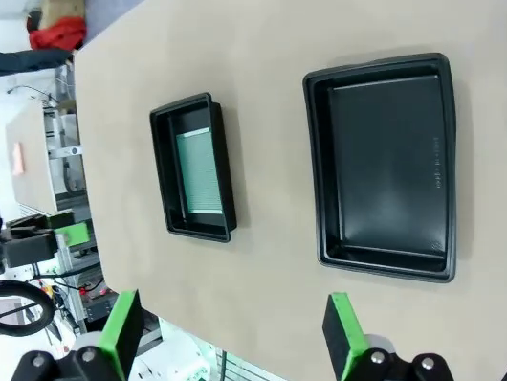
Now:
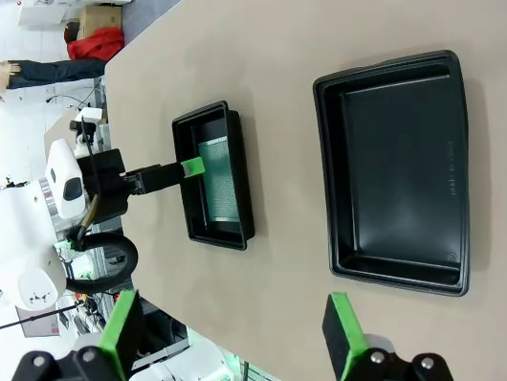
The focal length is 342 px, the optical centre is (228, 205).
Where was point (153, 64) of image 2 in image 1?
[128, 54]
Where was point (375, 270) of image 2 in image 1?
[362, 259]
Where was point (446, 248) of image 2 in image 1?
[430, 238]
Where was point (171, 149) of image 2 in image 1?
[148, 140]
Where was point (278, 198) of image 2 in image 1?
[262, 190]
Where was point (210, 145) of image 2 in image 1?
[189, 137]
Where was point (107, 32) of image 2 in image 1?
[69, 21]
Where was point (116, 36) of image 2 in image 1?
[78, 26]
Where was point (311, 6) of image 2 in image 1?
[300, 1]
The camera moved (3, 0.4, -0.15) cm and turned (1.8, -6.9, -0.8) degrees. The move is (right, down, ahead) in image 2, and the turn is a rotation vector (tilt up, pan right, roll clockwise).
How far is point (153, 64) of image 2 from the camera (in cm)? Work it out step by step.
Same point in image 1: (128, 54)
Lens distortion: too large to triangulate
Depth by eye ~ 58.1 cm
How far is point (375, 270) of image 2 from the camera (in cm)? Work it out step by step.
Same point in image 1: (362, 259)
Lens distortion: too large to triangulate
Depth by eye ~ 29.3 cm
